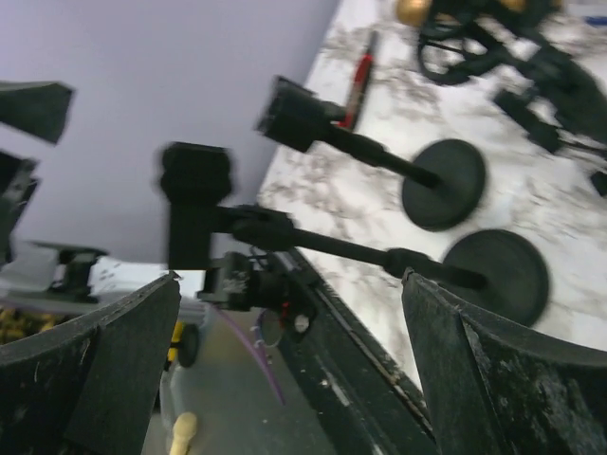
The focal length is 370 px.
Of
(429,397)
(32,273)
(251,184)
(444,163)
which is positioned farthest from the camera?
(251,184)

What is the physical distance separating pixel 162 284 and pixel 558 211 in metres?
0.34

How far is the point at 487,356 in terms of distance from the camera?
0.249 feet

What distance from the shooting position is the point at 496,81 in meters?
0.41

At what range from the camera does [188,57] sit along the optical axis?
68.7 centimetres

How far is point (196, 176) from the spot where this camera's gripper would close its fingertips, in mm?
72

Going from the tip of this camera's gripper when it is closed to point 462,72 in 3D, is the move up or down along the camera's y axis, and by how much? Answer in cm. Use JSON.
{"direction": "up", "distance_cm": 11.2}

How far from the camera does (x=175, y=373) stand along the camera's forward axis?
992 millimetres

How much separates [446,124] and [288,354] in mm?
415

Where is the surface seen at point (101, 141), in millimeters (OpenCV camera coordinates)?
(-382, -164, 687)

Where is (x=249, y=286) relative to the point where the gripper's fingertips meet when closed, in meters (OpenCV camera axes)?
(-0.081, 0.069, 0.431)

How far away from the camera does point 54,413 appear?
0.07 m

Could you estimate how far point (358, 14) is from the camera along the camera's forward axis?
0.66 metres

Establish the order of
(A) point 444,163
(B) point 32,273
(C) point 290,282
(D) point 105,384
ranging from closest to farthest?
(D) point 105,384
(A) point 444,163
(B) point 32,273
(C) point 290,282

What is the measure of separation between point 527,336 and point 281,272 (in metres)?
0.59

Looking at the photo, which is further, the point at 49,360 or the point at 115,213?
the point at 115,213

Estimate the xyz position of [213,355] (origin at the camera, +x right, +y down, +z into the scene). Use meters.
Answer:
(-0.206, 0.283, 0.831)

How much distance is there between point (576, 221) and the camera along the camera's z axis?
316mm

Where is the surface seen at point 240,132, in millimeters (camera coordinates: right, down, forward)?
(-139, -207, 789)

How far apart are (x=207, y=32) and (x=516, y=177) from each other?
23.28 inches

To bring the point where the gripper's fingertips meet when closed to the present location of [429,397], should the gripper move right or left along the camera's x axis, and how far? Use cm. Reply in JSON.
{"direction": "right", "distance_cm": 4.3}

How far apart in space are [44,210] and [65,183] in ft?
0.23

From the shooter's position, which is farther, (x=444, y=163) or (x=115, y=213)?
(x=115, y=213)

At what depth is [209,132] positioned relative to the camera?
30.04 inches

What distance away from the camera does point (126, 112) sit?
68.5 centimetres

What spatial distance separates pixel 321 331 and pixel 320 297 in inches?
2.06

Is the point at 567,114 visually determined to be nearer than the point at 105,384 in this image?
No
